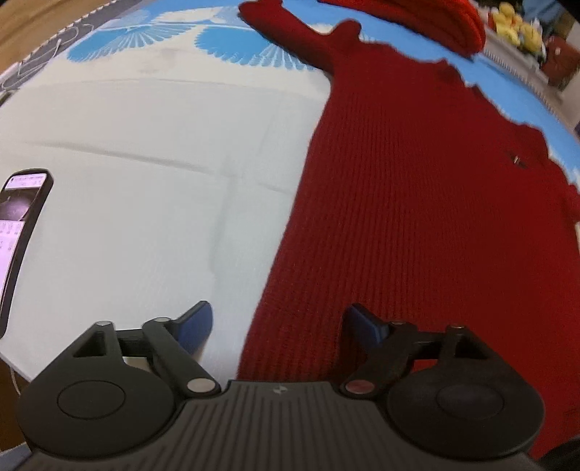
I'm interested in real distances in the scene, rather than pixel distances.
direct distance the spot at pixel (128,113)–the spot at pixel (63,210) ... 0.13 m
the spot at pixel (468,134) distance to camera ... 0.28 m
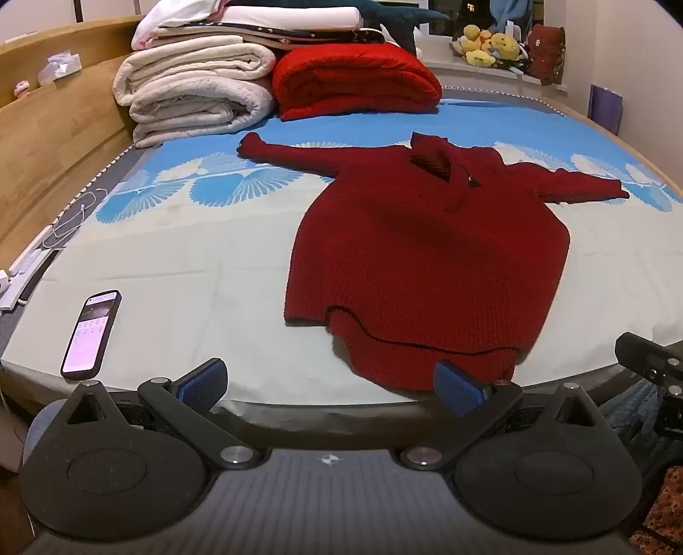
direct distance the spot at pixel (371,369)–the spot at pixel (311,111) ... 0.94 m
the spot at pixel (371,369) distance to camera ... 0.31 m
